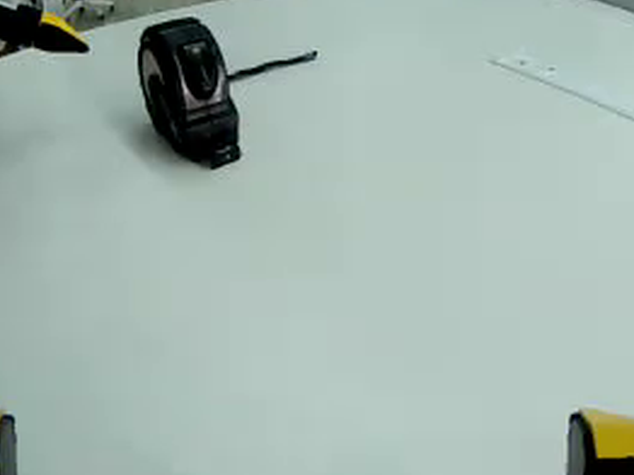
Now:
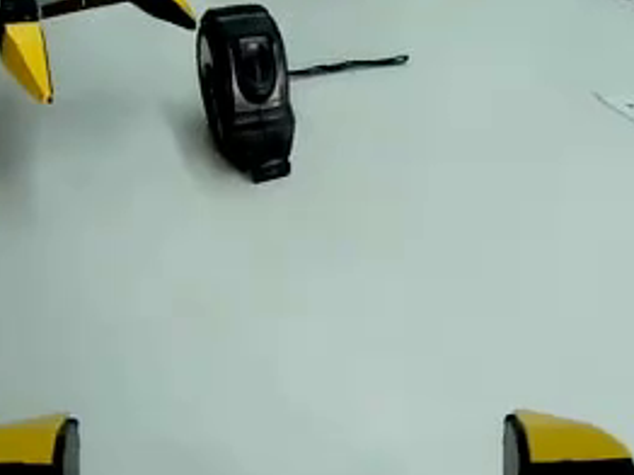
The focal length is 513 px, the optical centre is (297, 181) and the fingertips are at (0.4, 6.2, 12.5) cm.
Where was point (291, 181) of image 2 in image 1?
[242, 166]
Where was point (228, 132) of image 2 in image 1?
[181, 128]
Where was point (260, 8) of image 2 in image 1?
[192, 20]
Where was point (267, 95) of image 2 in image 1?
[212, 92]
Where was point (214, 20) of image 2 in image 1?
[156, 34]
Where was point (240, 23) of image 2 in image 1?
[180, 33]
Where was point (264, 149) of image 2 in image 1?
[215, 139]
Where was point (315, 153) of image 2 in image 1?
[257, 143]
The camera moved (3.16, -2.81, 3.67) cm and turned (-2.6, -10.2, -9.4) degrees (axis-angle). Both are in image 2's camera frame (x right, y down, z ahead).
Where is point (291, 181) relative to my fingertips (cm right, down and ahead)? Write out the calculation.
In image 1: (242, 166)
Lens distortion: small
Corrected for the turn = (242, 166) rotated by (2.6, 10.2, 9.4) degrees = (338, 141)
Parallax in x = 338 - 291 = 47 px
Pixels from centre = 338 - 297 = 41 px
Depth = (focal length · move right - pixels from centre · move ahead) / parallax = (513 · 3.16 - 41 · 3.67) / 47 = (1621.08 - 150.47) / 47 = 1470.61 / 47 = 31.3 cm
Right of the camera = (x - centre x) · depth / focal length = (291 - 297) · 31.3 / 513 = -0.4 cm
Down from the camera = (y - centre y) · depth / focal length = (181 - 181) · 31.3 / 513 = 0.0 cm
Offset = (right, down, depth) - fingertips = (-0.4, 0.0, 31.3) - (0.4, 6.2, 12.5) = (-0.8, -6.2, 18.8) cm
If I closed now, would that point be between the fingertips? no
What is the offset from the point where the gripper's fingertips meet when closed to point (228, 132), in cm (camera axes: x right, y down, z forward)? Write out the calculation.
In image 1: (181, 128)
Lens distortion: small
Corrected for the turn = (181, 128) rotated by (2.6, 10.2, 9.4) degrees = (285, 95)
Parallax in x = 285 - 228 = 57 px
Pixels from centre = 285 - 297 = -12 px
Depth = (focal length · move right - pixels from centre · move ahead) / parallax = (513 · 3.16 - (-12) · 3.67) / 57 = (1621.08 - (-44.04)) / 57 = 1665.12 / 57 = 29.2 cm
Right of the camera = (x - centre x) · depth / focal length = (228 - 297) · 29.2 / 513 = -3.9 cm
Down from the camera = (y - centre y) · depth / focal length = (132 - 181) · 29.2 / 513 = -2.8 cm
Offset = (right, down, depth) - fingertips = (-3.9, -2.8, 29.2) - (0.4, 6.2, 12.5) = (-4.3, -9.0, 16.7) cm
If I closed now, would that point be between the fingertips? no
